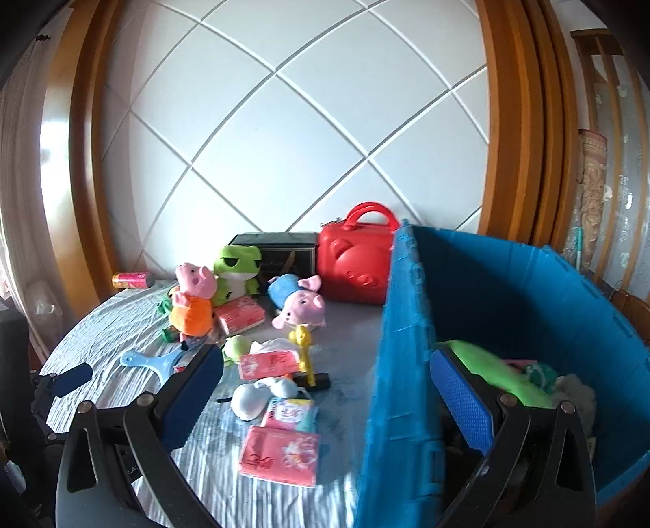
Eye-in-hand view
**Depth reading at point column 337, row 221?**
72.3 centimeters

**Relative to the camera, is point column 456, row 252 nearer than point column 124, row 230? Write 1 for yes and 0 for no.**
1

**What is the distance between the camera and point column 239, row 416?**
38.4 centimeters

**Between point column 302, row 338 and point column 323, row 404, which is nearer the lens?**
Point column 323, row 404

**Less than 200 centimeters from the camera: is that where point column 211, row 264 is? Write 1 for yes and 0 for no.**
1

